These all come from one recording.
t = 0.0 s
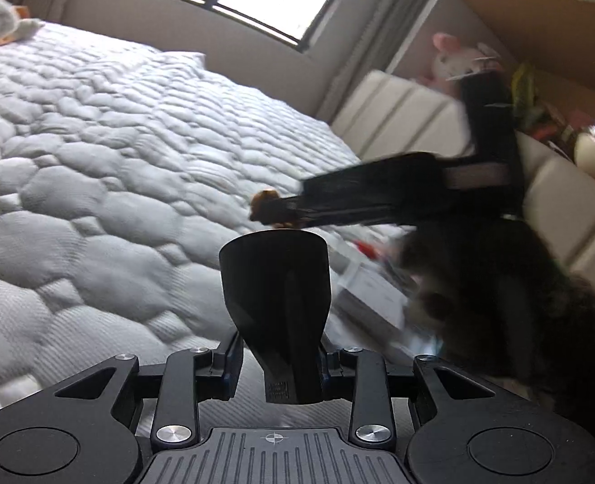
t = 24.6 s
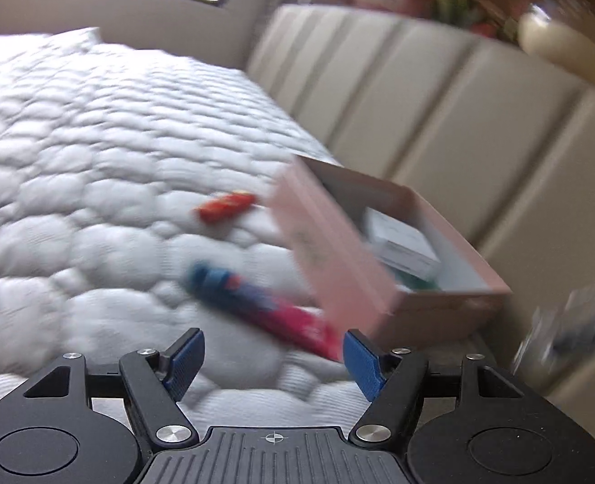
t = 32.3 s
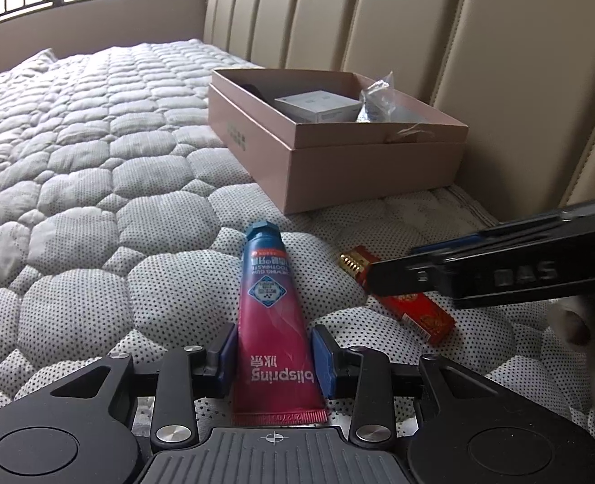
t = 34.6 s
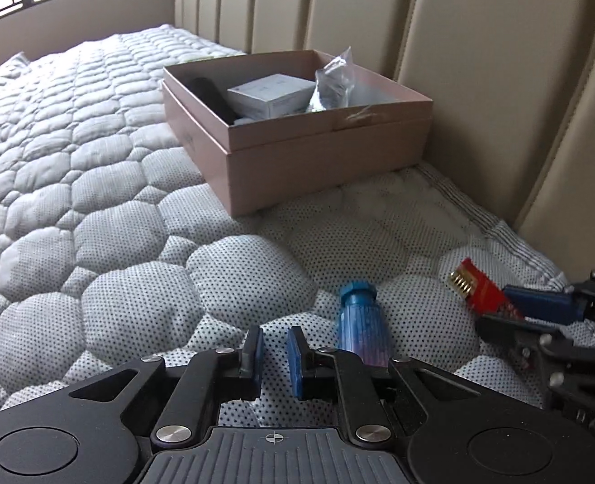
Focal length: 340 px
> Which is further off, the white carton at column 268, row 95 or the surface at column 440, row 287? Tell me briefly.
The white carton at column 268, row 95, by depth.
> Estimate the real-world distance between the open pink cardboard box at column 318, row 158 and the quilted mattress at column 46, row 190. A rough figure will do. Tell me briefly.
Estimated: 246 mm.
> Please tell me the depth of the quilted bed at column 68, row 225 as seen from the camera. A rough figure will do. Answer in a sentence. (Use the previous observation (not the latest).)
Its depth is about 199 mm.
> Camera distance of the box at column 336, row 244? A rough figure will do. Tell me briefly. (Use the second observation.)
257 mm or so.
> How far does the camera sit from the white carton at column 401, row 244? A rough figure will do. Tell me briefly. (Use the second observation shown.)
311 mm.
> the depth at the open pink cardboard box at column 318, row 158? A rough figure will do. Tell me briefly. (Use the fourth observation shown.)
239 mm or so.
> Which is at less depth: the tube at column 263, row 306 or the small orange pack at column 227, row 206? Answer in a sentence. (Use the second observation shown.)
The tube is nearer the lens.
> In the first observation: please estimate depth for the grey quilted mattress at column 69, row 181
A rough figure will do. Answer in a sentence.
The grey quilted mattress at column 69, row 181 sits about 234 mm away.
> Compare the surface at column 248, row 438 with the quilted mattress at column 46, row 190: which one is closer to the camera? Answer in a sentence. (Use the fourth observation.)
The surface at column 248, row 438 is closer.
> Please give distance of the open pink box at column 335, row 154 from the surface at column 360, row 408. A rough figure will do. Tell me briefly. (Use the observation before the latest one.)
186 mm or so.
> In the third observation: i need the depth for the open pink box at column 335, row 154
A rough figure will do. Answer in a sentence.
It's 227 mm away.
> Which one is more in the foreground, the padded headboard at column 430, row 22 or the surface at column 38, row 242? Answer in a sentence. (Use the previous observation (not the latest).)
The surface at column 38, row 242 is closest.
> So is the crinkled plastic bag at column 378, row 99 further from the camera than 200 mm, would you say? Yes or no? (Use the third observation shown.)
yes
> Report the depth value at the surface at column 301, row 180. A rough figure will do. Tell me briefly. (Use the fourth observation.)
Looks like 245 mm.
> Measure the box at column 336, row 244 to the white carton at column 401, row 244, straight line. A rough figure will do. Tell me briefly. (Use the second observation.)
Straight line: 88 mm.
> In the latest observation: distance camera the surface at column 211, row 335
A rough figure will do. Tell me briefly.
161 mm.
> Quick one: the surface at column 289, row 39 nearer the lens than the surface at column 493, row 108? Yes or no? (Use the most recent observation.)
no
